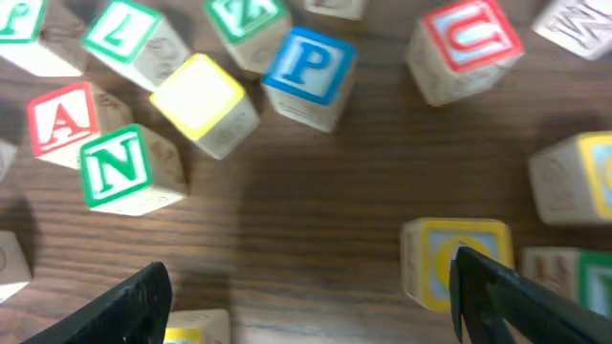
Projected onto the approach axis, the distance from the fingertips to the block near (65, 120) comes to 0.059 m.
To bring the tool in line with the block near (65, 120), nudge it left.
Aligning the fingers with the block near (65, 120), as seen in the wrist camera, takes a vertical move of 0.035 m up.
